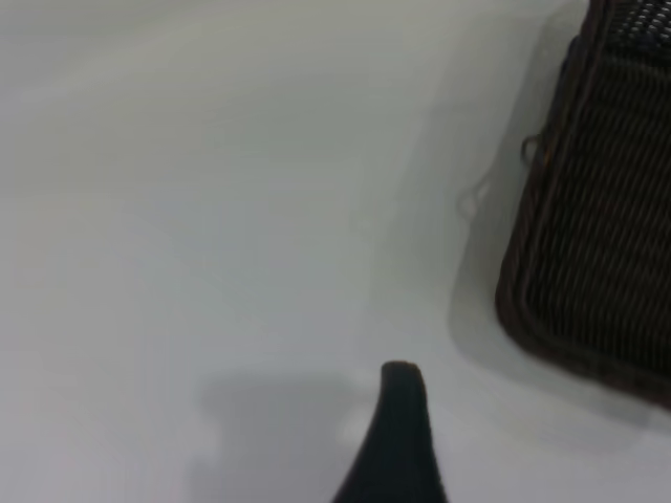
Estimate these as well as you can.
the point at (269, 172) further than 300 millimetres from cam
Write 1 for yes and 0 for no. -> 1
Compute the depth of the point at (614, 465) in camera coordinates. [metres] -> 0.455 metres
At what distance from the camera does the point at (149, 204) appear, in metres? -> 0.489 metres
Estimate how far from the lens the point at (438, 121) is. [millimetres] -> 513 millimetres
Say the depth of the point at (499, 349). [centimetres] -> 47.2 centimetres
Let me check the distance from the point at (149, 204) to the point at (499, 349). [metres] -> 0.283 metres
